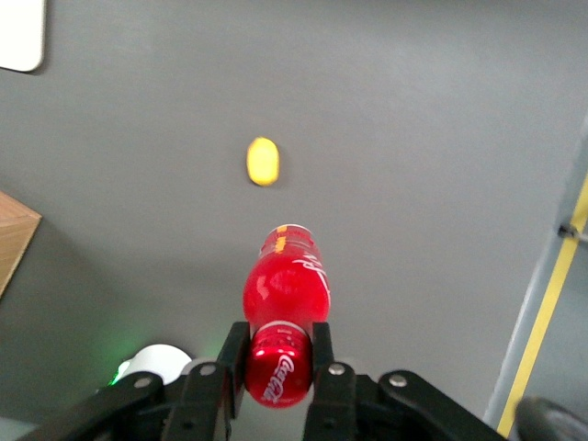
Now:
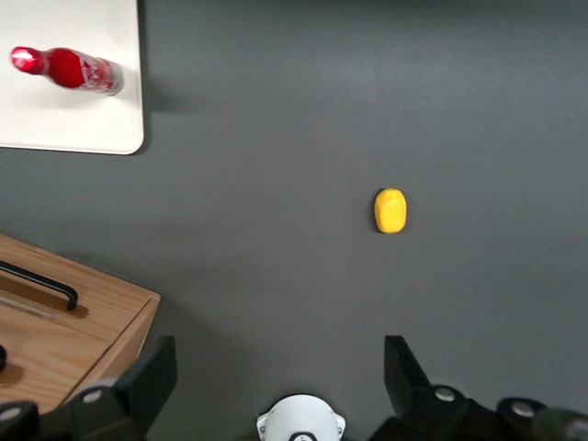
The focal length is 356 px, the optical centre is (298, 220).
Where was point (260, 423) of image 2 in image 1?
[122, 367]
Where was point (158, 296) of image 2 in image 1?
[39, 216]
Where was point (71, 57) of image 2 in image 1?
out of view
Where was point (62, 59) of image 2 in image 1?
out of view
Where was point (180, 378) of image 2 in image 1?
[50, 305]
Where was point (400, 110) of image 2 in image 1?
[278, 65]
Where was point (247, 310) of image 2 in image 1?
[120, 245]
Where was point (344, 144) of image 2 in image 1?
[223, 91]
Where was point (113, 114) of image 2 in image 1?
[15, 32]
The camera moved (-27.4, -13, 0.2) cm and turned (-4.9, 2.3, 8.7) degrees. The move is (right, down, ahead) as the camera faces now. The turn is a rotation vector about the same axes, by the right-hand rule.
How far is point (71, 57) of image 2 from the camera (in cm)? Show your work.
Same point in image 1: out of view, so can't triangulate
Depth ≈ 44.2 cm
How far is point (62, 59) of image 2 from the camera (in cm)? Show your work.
Same point in image 1: out of view, so can't triangulate
Depth ≈ 43.2 cm
